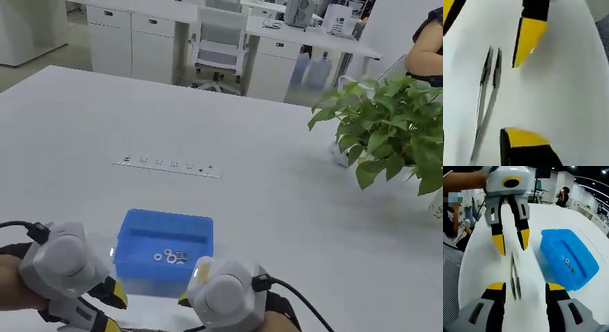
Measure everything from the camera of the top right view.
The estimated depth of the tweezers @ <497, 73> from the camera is 0.182 m.
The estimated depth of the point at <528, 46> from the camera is 0.150 m.
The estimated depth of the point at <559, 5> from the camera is 0.262 m.
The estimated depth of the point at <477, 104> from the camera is 0.165 m.
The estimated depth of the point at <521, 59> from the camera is 0.155 m.
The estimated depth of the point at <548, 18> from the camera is 0.241 m.
